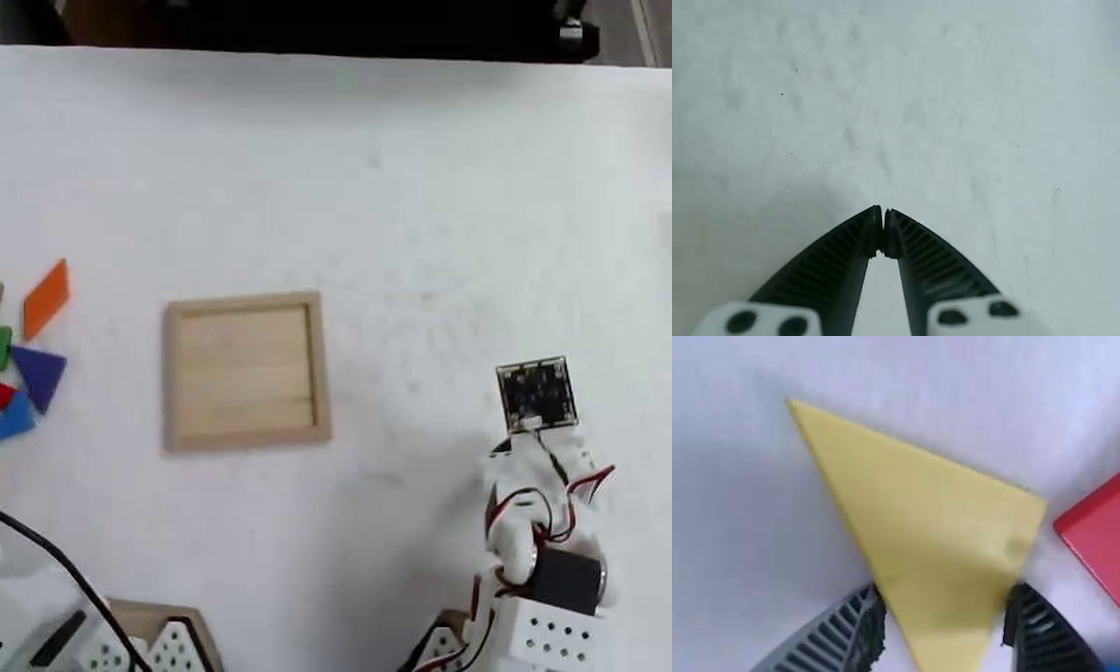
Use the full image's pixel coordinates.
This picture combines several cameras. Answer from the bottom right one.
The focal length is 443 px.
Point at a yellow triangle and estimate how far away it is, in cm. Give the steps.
Location: (922, 548)
Opposite edges: (868, 563), (1020, 488)
Span in pixels = √((1020 − 868)² + (563 − 488)²) = 169 px
Actual span ≈ 4.4 cm
Distance from the camera = focal length × actual span / span in pixels = 443 × 4.4 / 169 = 11.5 cm
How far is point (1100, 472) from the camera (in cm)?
11.5
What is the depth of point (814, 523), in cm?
11.3
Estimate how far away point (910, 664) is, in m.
0.123
